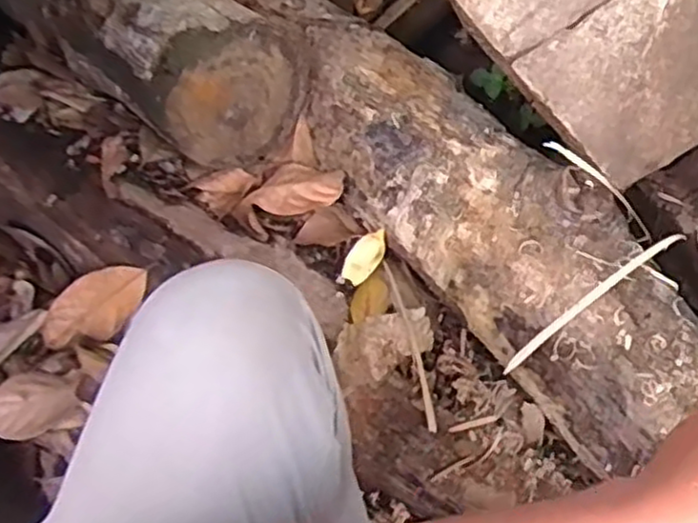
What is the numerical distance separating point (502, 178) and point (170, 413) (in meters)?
0.436

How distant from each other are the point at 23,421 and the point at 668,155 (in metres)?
0.753

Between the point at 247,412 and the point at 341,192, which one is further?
the point at 341,192

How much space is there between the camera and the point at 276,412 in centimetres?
47.8

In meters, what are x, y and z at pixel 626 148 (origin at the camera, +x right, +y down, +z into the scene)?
(0.286, -0.116, 0.695)

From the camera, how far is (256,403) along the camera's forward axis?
0.473 metres

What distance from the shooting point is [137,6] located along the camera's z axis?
848 millimetres

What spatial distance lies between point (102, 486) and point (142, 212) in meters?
0.480

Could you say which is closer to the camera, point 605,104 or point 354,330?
point 605,104

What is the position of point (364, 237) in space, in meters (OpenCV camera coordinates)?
(0.025, -0.029, 0.854)

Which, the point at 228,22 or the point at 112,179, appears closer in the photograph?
the point at 228,22

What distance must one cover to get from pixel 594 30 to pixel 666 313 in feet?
0.952

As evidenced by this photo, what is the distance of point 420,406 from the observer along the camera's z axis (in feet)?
2.497

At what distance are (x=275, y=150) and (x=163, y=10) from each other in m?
0.201

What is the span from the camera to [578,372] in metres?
0.644

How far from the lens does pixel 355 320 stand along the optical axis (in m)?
0.823

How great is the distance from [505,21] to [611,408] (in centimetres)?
38.5

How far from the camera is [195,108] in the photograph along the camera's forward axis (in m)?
0.815

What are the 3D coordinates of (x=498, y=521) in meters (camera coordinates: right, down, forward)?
(0.085, 0.143, 0.395)

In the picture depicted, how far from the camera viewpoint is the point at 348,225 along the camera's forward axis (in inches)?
34.51

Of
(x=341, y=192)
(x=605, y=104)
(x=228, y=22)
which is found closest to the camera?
(x=605, y=104)

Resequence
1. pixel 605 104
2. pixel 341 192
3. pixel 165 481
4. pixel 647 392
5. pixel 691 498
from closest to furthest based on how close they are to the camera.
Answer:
1. pixel 691 498
2. pixel 165 481
3. pixel 647 392
4. pixel 605 104
5. pixel 341 192

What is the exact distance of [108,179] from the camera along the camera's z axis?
3.033 feet
